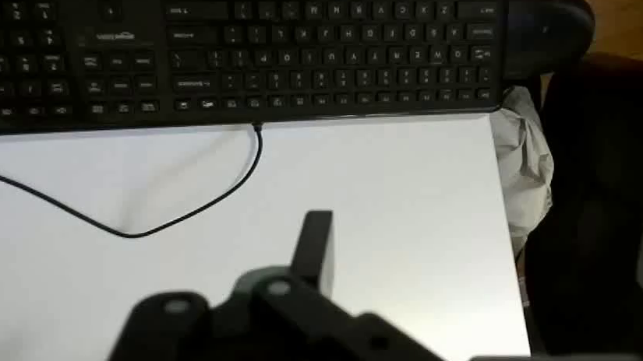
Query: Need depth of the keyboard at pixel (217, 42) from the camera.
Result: 18.6in
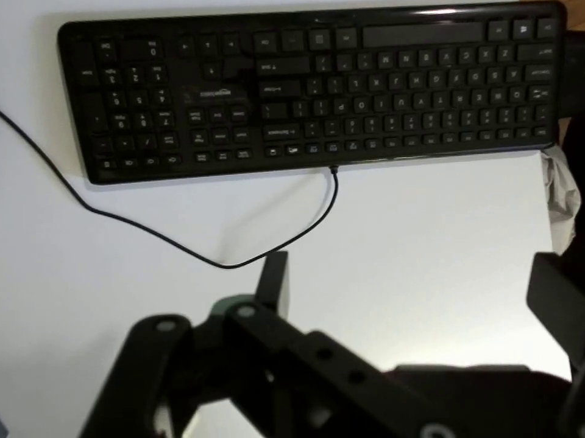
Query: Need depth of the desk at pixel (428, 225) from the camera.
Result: 19.0in
